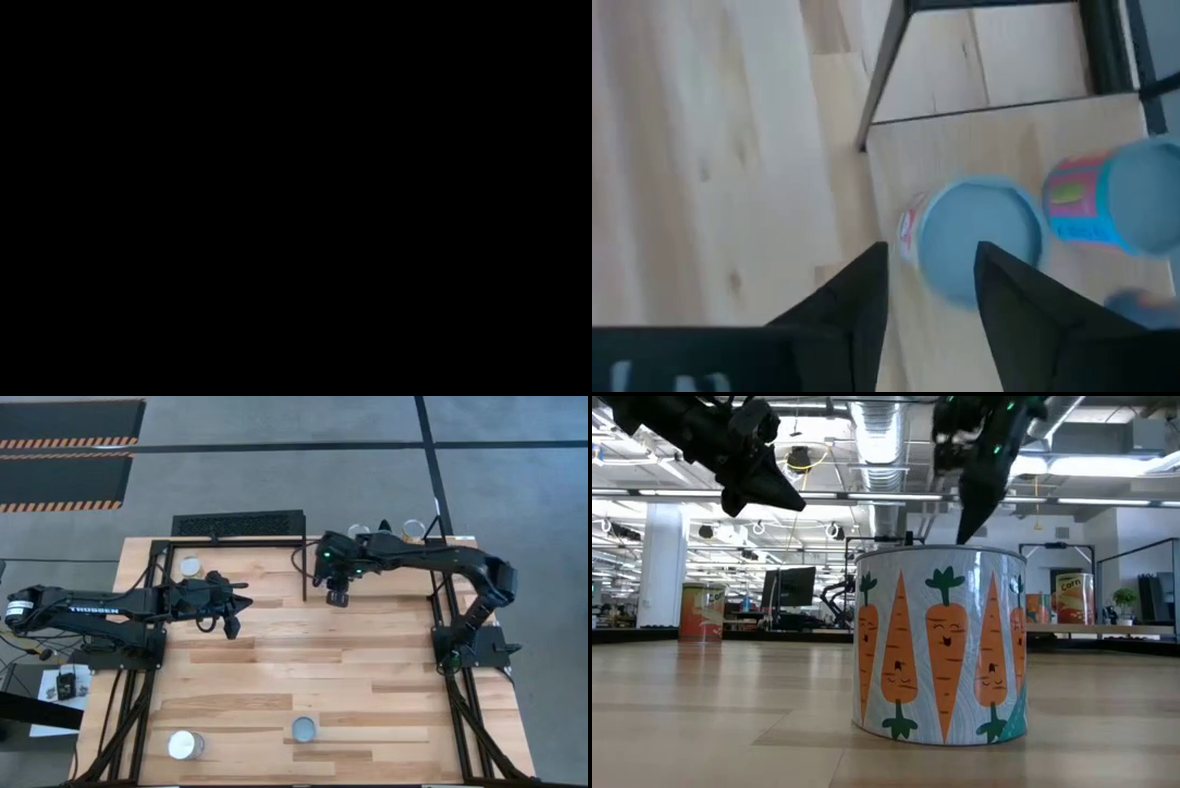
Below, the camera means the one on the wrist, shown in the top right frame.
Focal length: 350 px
**Question:** How far forward until the jaws are level with the pink-labelled can located at (x=1129, y=196)? Use centimeters. Number only.
**Answer:** 7.3

**Question:** Does the end effector need a leftward or rightward shift to align with the pink-labelled can located at (x=1129, y=196)?
**Answer:** right

